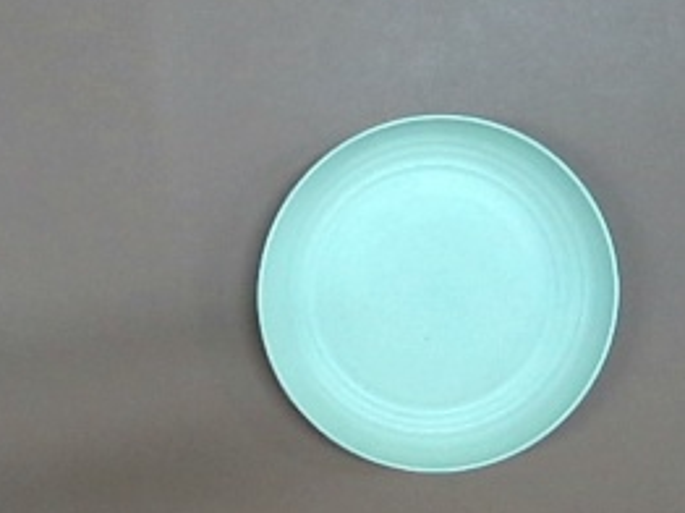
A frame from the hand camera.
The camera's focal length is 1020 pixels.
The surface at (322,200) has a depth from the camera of 25 inches.
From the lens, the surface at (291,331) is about 25 inches away.
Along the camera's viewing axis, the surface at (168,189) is 25 inches out.
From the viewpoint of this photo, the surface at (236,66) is 25 inches away.
